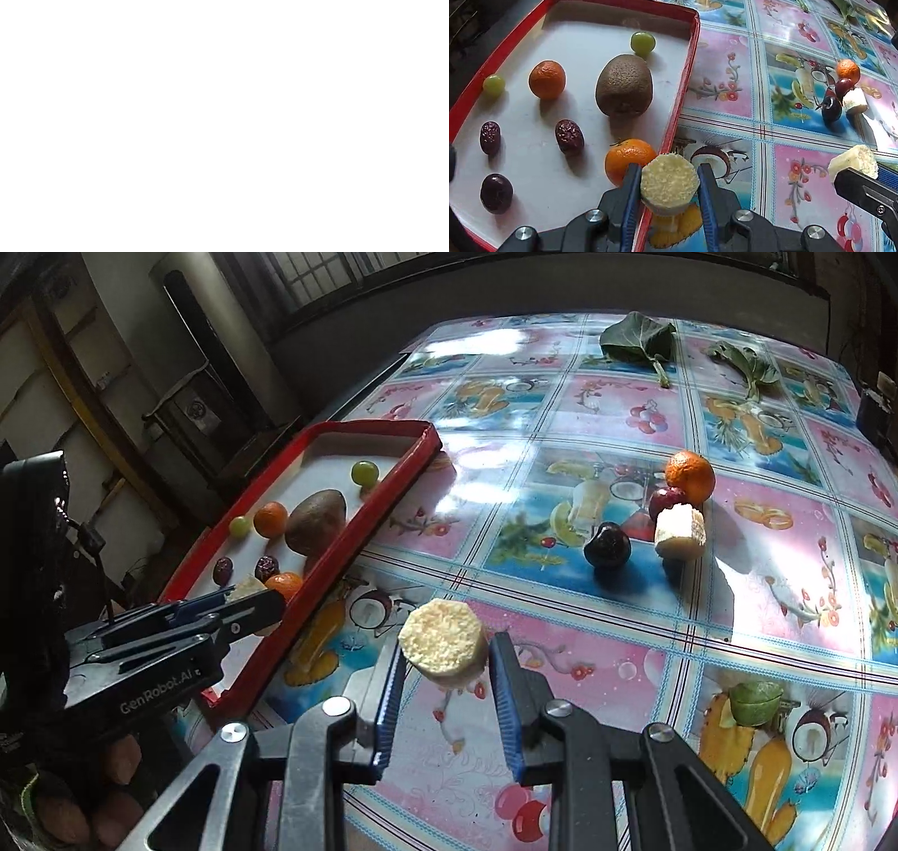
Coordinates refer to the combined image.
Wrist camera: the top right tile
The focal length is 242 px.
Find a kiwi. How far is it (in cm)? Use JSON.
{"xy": [624, 86], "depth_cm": 17.7}
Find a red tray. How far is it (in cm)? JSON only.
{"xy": [685, 74], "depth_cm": 20.3}
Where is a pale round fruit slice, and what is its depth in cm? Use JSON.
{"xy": [669, 183], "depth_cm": 11.0}
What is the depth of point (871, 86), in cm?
27.5
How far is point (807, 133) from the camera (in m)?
0.217
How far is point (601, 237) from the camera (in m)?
0.073
